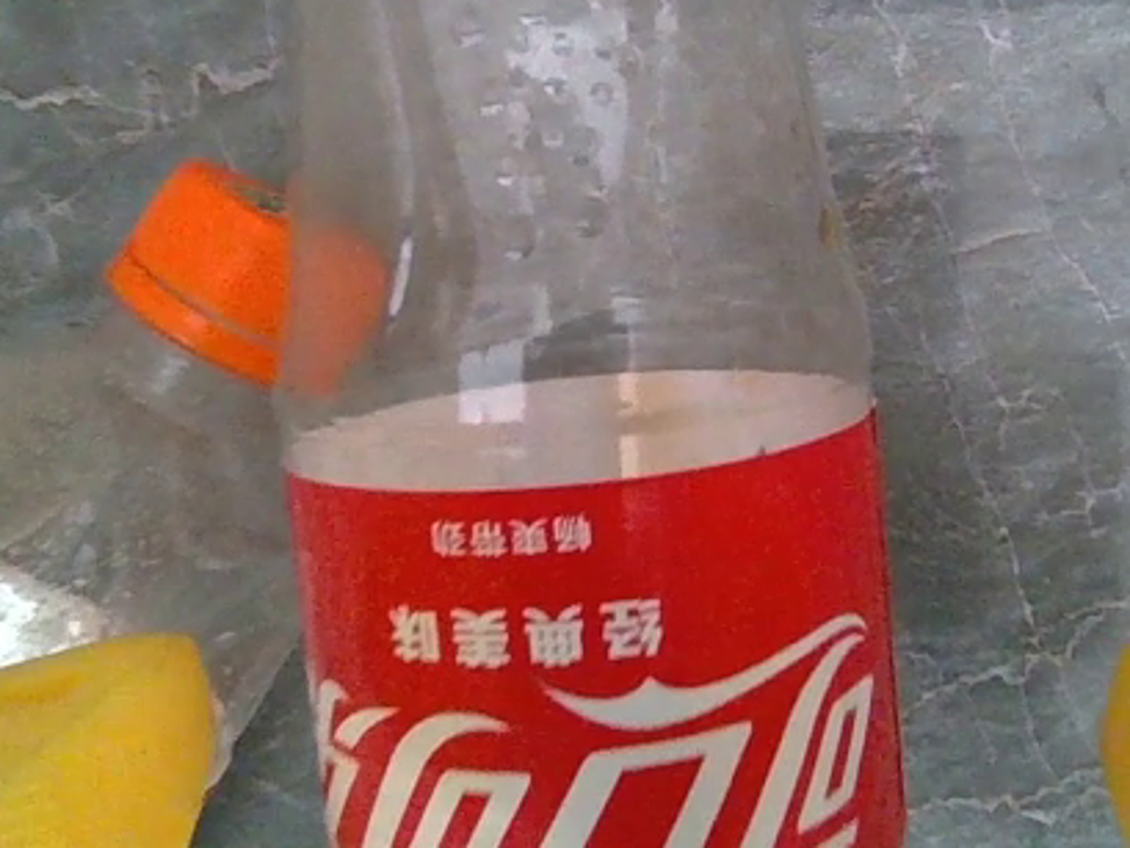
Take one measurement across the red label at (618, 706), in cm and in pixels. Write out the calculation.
Physical size ≈ 5.4 cm
Opposite edges: (319, 737), (890, 679)
Apparent size = sqrt((890 - 319)^2 + (737 - 679)^2) = 574 px
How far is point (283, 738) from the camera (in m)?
0.161
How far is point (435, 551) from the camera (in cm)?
8.9
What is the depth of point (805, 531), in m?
0.094
